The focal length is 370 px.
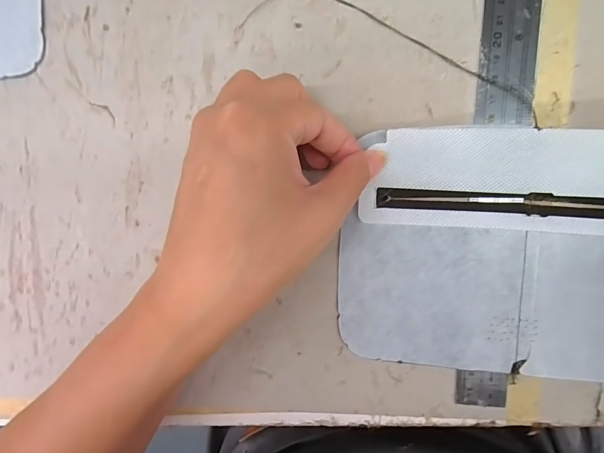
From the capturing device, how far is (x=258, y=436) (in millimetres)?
336

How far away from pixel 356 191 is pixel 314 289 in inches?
2.78

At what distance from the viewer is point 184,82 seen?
0.225 m

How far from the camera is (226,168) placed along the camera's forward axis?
144mm

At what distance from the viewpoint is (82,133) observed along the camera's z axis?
241 mm

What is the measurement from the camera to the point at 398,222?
8.05 inches

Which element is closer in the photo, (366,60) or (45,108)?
(366,60)

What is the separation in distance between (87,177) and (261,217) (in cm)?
15.1

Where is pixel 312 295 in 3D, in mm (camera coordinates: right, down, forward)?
(8, 41, 219)

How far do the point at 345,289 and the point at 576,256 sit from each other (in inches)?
5.11

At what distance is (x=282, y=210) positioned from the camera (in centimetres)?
14.7

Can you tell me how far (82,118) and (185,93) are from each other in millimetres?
64

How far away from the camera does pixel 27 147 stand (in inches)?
9.81

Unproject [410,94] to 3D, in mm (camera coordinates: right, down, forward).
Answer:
(61, -72, 198)

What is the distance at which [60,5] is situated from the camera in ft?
0.773

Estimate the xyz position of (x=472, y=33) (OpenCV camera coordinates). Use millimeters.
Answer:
(91, -103, 188)

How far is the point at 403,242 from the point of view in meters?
0.205

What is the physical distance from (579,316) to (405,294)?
0.098m

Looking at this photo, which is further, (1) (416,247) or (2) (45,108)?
(2) (45,108)

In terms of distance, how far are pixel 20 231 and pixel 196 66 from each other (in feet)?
0.487

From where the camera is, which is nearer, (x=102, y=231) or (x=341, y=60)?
(x=341, y=60)
